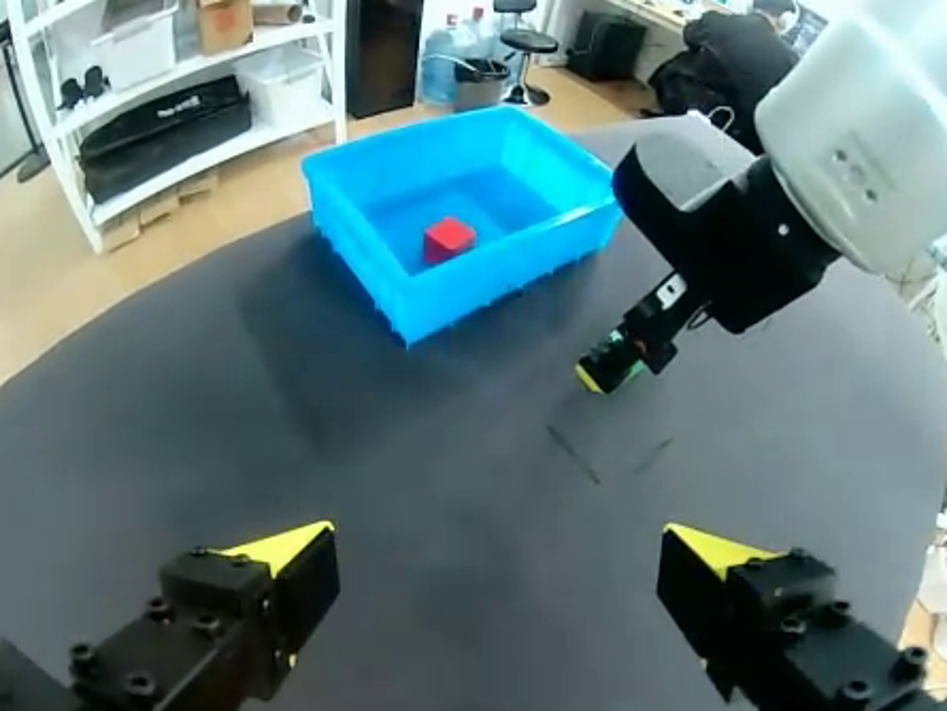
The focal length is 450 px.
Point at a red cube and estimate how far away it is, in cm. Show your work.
Pixel: (450, 235)
Endpoints: (424, 250), (469, 227)
Span in pixels = √((469 - 424)² + (250 - 227)²) = 51 px
True span ≈ 4.0 cm
Depth = focal length · true span / span in pixels = 450 · 4.0 / 51 = 35.3 cm
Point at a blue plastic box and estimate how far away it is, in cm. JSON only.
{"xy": [488, 167], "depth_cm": 43.9}
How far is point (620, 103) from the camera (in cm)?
229.6
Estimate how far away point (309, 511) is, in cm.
24.1
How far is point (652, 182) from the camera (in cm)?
18.9
